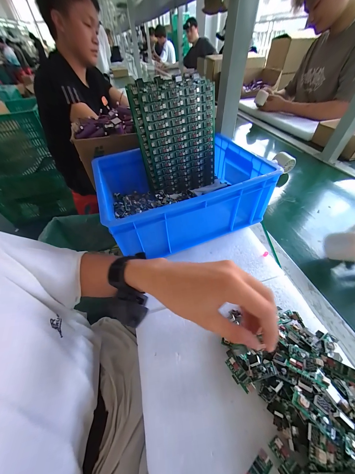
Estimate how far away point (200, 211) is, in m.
0.343
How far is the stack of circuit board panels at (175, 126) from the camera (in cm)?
41.3
